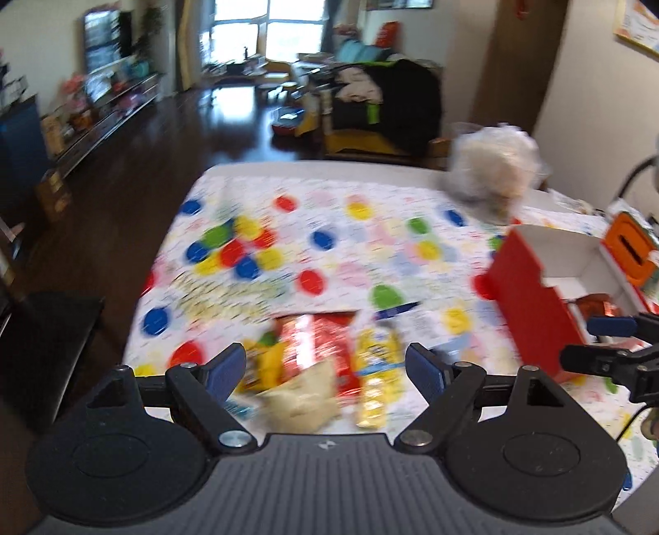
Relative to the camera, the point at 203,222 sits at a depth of 46.7 cm.
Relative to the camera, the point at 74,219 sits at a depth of 150.6 cm.
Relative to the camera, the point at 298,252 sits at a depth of 44.0 cm.
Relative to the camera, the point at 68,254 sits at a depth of 129.8 cm.
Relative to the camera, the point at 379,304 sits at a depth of 39.0 cm.
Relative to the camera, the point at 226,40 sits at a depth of 342.9 cm.
